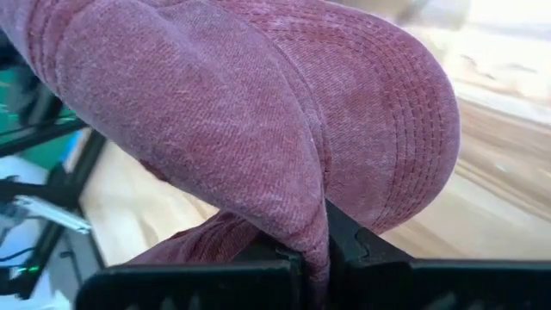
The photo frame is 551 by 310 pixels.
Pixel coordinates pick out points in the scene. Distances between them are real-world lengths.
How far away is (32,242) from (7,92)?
0.647 m

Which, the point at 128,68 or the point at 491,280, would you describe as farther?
the point at 128,68

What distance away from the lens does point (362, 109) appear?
0.114 metres

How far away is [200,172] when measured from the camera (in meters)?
0.069

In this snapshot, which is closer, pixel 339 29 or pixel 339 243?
pixel 339 243

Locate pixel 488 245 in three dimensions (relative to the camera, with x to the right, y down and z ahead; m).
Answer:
(0.158, 0.069, 0.210)

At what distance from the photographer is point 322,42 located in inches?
4.34

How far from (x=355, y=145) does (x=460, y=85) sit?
0.196 metres

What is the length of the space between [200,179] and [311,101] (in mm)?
54

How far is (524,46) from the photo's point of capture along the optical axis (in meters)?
0.228

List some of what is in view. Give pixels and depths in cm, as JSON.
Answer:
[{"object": "stitched brim", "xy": [405, 130], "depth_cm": 11.9}]

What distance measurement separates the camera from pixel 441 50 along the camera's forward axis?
0.265 meters

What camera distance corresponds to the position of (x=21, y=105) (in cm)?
82.7

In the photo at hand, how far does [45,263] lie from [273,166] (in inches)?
34.01

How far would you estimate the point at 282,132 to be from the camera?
8.0 centimetres

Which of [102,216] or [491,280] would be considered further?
[102,216]

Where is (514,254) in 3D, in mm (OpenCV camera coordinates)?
(169, 72, 201)

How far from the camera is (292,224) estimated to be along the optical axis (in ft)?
0.221
